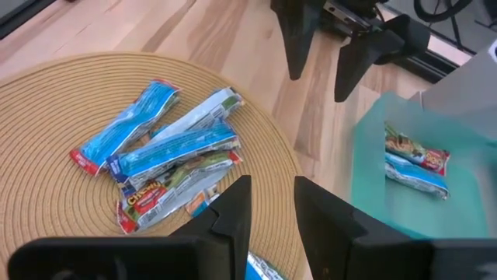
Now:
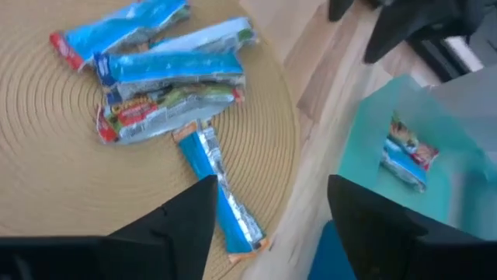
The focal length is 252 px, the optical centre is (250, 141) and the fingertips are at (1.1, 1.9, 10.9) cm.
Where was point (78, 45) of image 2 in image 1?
[92, 155]
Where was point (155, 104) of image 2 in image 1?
[164, 187]
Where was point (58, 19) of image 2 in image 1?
[74, 136]
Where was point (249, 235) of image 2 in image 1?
out of view
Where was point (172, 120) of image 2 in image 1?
[182, 196]
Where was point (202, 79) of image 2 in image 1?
[200, 152]
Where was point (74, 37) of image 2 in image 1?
[89, 149]
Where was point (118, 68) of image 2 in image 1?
[127, 165]
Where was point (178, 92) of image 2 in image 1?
[181, 171]
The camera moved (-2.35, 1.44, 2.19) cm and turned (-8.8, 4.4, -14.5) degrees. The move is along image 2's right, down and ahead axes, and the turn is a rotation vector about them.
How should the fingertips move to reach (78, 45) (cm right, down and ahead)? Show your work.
In image 1: (92, 155)
Lens distortion: small
With the camera's turn undone = (92, 155) rotated by (8.8, -4.4, 14.5) degrees = (68, 71)
Disparity in y = 71 - 45 = 26 px
Pixels from centre = 71 - 141 = -70 px
Depth = (focal length * move down - pixels from centre * move ahead) / disparity = (252 * 1.44 - (-70) * 2.19) / 26 = (362.88 - (-153.3)) / 26 = 516.18 / 26 = 19.9 cm
Right of the camera ~ -13.8 cm
Down from the camera ~ -7.6 cm
From the fingertips = (right, down, depth) - fingertips = (-13.8, -7.6, 19.9) - (1.1, 1.9, 10.9) = (-14.9, -9.5, 9.0) cm
Would closing now pinch that exact spot? no
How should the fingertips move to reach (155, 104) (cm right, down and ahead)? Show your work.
In image 1: (164, 187)
Lens distortion: small
With the camera's turn undone = (164, 187) rotated by (8.8, -4.4, 14.5) degrees = (139, 123)
Disparity in y = 123 - 104 = 19 px
Pixels from centre = 123 - 141 = -18 px
Depth = (focal length * move down - pixels from centre * move ahead) / disparity = (252 * 1.44 - (-18) * 2.19) / 19 = (362.88 - (-39.42)) / 19 = 402.3 / 19 = 21.2 cm
Right of the camera = (x - centre x) * depth / focal length = (155 - 250) * 21.2 / 252 = -8.0 cm
Down from the camera = (y - centre y) * depth / focal length = (104 - 141) * 21.2 / 252 = -3.1 cm
From the fingertips = (right, down, depth) - fingertips = (-8.0, -3.1, 21.2) - (1.1, 1.9, 10.9) = (-9.1, -5.0, 10.3) cm
Would closing now pinch that exact spot? no
